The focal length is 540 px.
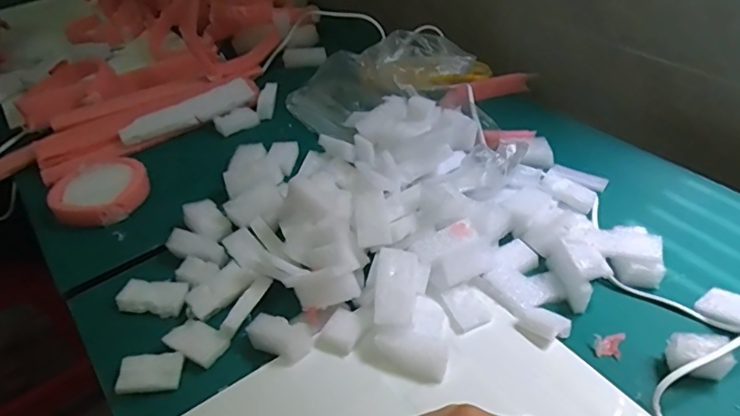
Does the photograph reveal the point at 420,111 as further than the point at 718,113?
No

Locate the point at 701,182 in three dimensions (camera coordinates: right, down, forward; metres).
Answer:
(0.354, -0.027, 0.577)

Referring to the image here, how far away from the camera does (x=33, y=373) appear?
135.8 cm

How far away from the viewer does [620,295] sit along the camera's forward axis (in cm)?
46.5

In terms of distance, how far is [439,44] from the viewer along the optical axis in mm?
685

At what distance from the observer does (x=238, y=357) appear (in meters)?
0.443

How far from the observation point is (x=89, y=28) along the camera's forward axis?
936mm

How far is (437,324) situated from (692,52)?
0.515 m

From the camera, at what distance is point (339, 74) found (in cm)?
75.2

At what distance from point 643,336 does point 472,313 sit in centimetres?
13.6

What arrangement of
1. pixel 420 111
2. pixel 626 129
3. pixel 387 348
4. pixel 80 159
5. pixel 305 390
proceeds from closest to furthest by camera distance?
pixel 387 348 < pixel 305 390 < pixel 420 111 < pixel 80 159 < pixel 626 129

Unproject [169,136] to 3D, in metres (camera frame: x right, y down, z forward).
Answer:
(-0.258, -0.092, 0.694)

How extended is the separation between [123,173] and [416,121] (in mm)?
330

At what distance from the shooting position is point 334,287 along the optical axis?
43.7 centimetres

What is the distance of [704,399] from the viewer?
0.390 metres

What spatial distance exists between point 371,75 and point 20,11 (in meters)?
0.906

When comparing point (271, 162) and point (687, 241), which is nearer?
point (687, 241)

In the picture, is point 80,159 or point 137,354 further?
point 80,159

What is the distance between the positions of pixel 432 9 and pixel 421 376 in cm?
99.2

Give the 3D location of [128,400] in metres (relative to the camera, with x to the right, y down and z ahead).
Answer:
(-0.187, 0.149, 0.417)

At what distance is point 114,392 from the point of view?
414 millimetres

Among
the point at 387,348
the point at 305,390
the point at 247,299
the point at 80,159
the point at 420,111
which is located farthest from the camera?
the point at 80,159

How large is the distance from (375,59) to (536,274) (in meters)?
0.348
